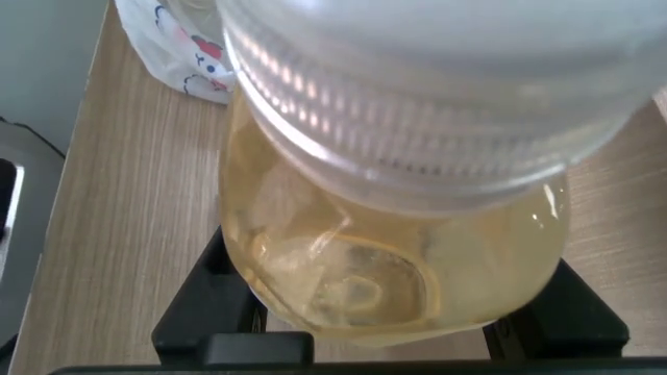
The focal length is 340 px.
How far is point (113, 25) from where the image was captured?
0.292m

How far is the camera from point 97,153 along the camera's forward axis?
24.8cm

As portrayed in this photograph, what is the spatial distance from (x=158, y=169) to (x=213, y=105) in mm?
82

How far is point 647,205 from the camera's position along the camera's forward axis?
256 millimetres

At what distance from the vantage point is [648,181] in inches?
10.25

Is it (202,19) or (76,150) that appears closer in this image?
(76,150)

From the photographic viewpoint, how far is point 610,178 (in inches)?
10.47

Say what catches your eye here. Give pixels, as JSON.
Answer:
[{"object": "bottle", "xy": [395, 230]}]

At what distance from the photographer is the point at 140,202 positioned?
250mm

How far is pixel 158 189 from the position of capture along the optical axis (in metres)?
0.262

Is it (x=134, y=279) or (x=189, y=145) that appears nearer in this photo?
(x=134, y=279)

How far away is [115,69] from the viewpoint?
27.9 cm

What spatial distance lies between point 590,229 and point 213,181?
1.002 ft

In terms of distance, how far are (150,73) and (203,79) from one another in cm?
4.8

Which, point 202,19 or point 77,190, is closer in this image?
point 77,190

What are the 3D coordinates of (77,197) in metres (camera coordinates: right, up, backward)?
(-0.175, -0.009, -0.230)

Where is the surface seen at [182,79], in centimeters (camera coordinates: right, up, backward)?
(-12.9, 9.0, -28.9)
